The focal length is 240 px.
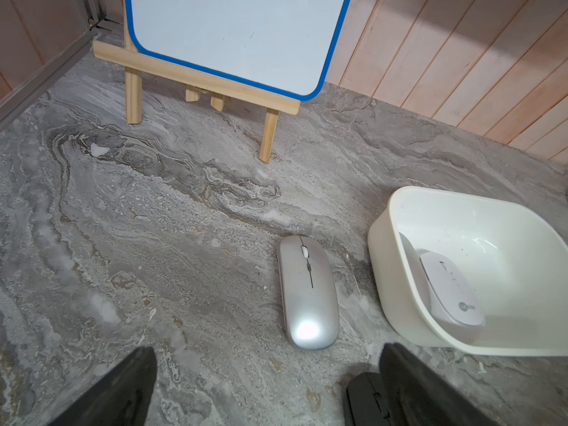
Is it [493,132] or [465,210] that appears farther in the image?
[493,132]

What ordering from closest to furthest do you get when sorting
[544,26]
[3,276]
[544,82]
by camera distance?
[3,276] < [544,26] < [544,82]

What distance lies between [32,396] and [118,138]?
250 millimetres

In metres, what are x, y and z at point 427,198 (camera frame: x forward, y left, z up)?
(0.294, -0.168, 0.015)

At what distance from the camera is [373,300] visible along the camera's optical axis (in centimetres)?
27.4

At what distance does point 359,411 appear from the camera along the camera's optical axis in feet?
0.647

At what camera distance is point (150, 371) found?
0.088 meters

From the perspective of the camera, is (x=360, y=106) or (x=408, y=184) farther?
(x=360, y=106)

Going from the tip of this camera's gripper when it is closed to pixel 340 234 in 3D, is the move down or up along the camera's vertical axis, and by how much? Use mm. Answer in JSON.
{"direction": "up", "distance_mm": 27}

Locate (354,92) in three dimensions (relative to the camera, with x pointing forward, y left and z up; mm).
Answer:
(485, -137, 221)

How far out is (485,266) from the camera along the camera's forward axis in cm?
33.8

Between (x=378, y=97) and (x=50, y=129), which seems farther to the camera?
(x=378, y=97)

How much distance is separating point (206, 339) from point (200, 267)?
0.064 meters

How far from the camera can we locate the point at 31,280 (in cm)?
19.1

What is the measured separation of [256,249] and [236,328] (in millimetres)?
79

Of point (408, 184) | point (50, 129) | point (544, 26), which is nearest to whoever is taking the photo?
point (50, 129)

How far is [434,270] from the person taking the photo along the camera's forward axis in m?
0.283

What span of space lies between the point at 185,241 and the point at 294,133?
0.232m

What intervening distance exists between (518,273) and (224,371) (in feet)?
1.255

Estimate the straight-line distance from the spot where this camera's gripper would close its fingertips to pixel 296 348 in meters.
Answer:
0.142

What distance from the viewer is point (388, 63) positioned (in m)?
0.470

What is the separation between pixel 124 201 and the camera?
24.9 cm

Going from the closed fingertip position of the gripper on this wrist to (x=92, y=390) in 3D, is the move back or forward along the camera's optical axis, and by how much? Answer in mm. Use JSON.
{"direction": "back", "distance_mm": 29}

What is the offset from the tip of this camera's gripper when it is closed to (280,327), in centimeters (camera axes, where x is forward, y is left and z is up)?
(13.6, -0.3, -5.2)

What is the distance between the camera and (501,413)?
0.819 ft

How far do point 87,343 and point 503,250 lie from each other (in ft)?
1.607

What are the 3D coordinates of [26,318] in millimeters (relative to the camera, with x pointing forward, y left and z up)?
(178, 209, -80)
